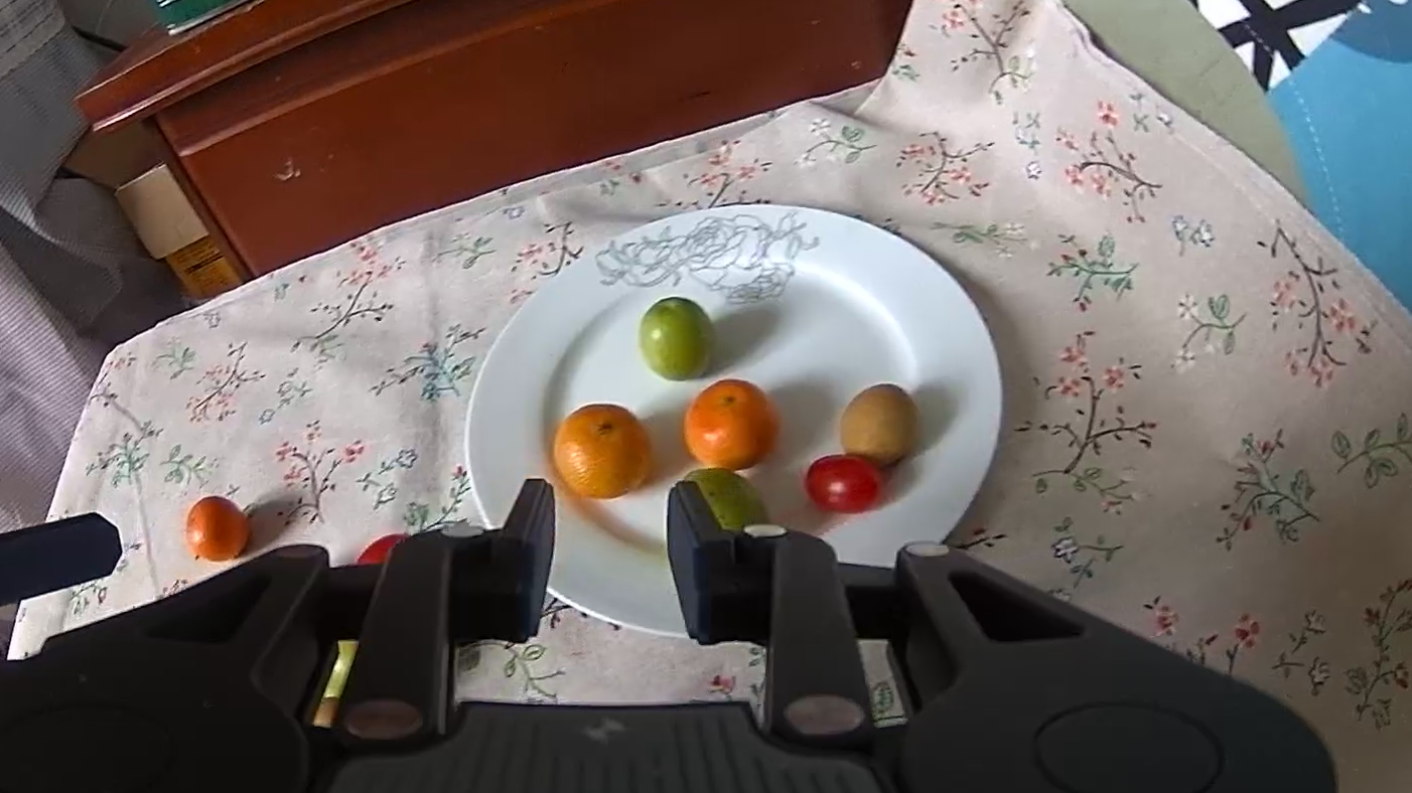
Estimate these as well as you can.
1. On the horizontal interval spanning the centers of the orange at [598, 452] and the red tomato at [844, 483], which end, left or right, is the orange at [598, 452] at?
Left
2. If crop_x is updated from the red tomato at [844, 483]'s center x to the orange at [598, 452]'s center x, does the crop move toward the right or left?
Left
